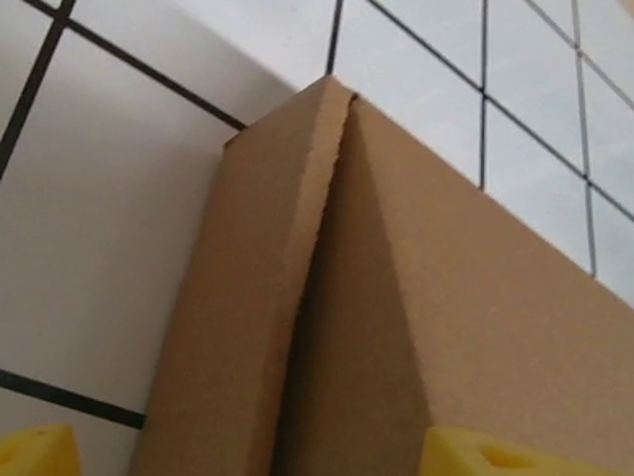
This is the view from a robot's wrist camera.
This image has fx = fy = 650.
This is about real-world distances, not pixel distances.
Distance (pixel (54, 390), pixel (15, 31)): 9.6 cm.
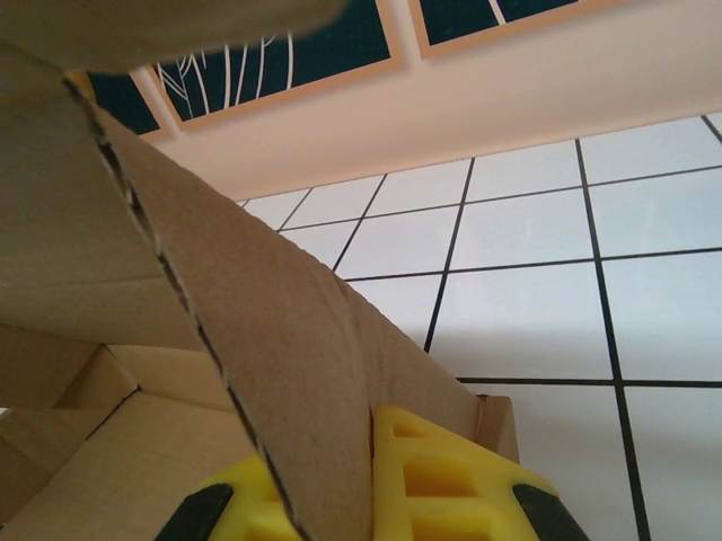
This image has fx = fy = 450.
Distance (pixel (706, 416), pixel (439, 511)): 19.0 cm.
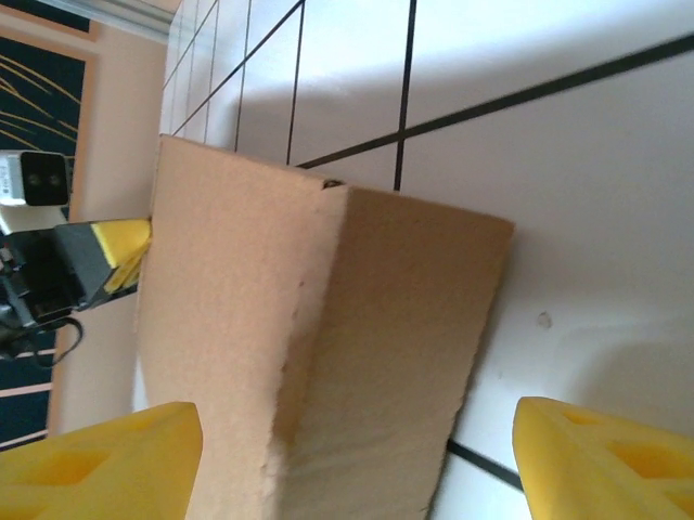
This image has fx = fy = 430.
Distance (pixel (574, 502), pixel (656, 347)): 3.7 cm.
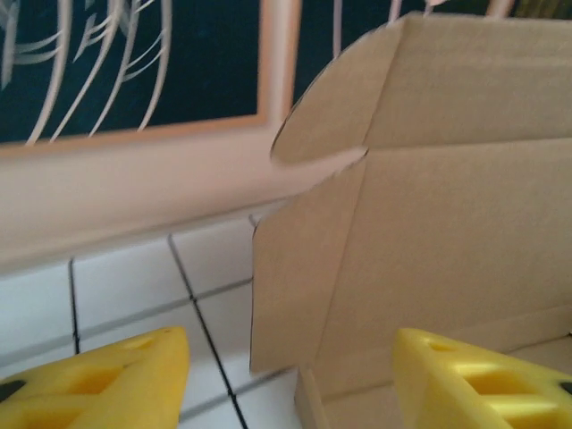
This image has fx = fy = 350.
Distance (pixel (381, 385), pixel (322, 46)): 35.4 cm.
